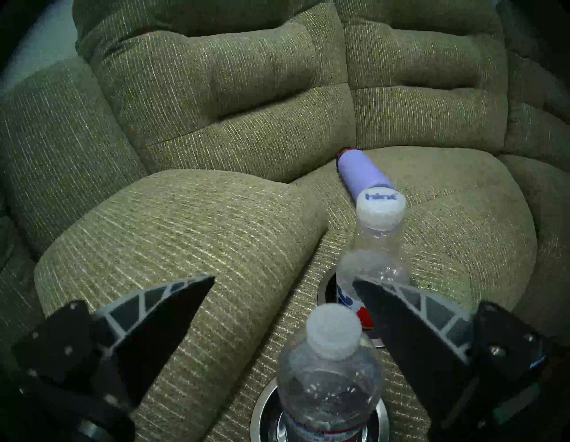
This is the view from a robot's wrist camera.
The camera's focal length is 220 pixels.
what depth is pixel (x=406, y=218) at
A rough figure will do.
15in.
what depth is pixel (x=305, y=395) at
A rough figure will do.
4in.
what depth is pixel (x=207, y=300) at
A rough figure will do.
6in.
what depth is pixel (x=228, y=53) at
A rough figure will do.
17in.
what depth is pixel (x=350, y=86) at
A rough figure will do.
26in.
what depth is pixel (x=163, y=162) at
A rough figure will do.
17in.
